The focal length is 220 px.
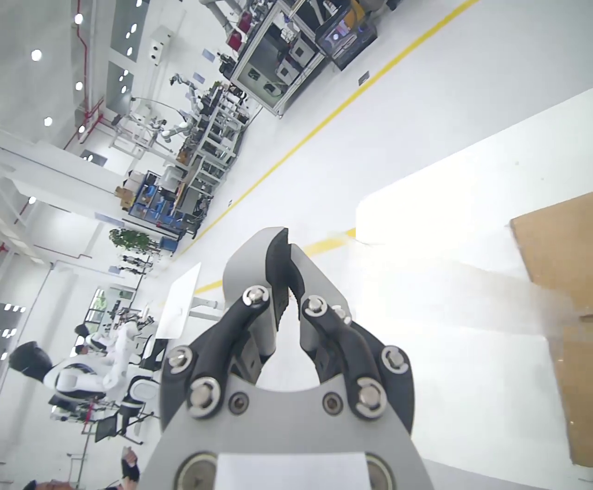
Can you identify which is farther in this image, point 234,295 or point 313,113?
point 313,113

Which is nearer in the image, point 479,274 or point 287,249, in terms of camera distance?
point 287,249

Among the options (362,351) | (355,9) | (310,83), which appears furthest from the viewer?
(310,83)

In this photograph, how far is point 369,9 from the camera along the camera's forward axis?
6.961 ft

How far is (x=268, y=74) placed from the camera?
9.465ft

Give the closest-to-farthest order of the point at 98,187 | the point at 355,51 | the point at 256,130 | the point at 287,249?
1. the point at 287,249
2. the point at 355,51
3. the point at 256,130
4. the point at 98,187

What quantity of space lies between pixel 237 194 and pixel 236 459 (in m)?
3.828

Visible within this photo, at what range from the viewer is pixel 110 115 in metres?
6.447

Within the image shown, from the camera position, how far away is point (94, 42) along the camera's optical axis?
498.2 centimetres

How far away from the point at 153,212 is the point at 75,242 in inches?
95.96

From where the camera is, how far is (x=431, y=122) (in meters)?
1.260

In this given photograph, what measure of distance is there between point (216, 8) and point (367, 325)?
398.6 centimetres

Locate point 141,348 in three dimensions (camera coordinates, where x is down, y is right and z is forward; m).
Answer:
(1.907, -2.726, 3.995)

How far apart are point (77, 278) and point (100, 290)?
65.5cm

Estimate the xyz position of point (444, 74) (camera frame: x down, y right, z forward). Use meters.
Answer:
(-1.068, 0.971, 1.285)

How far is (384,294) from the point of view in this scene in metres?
0.513

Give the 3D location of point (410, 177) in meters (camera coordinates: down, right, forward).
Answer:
(-0.175, 0.316, 0.563)

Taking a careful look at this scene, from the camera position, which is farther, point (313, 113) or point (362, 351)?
point (313, 113)

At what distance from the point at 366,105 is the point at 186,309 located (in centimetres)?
216.0

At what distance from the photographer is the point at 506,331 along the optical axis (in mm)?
324

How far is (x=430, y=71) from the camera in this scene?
137.9 centimetres

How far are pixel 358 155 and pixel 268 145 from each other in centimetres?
203.8

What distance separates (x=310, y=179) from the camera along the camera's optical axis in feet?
6.860
